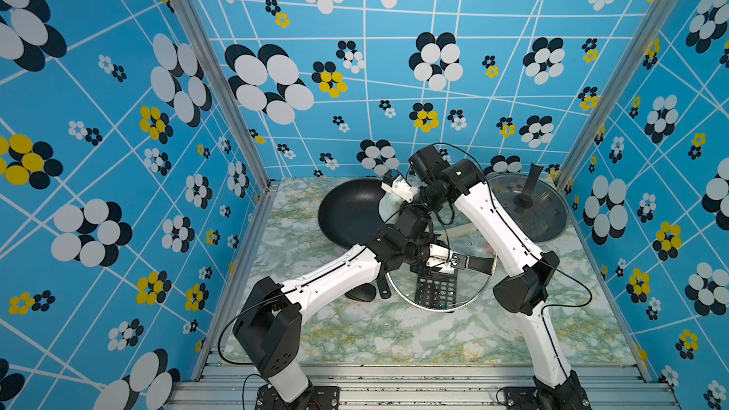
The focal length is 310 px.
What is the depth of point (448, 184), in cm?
59.2
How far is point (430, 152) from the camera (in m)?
0.663
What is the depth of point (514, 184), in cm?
119.7
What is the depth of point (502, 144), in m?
1.137
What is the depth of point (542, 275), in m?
0.602
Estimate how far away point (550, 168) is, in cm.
121.2
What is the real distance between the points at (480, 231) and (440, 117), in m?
0.582
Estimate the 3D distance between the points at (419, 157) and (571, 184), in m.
0.826
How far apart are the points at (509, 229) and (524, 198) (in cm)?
49.1
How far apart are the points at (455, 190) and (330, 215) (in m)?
0.580
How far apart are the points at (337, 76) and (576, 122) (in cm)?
80.9
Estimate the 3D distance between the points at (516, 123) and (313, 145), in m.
0.731
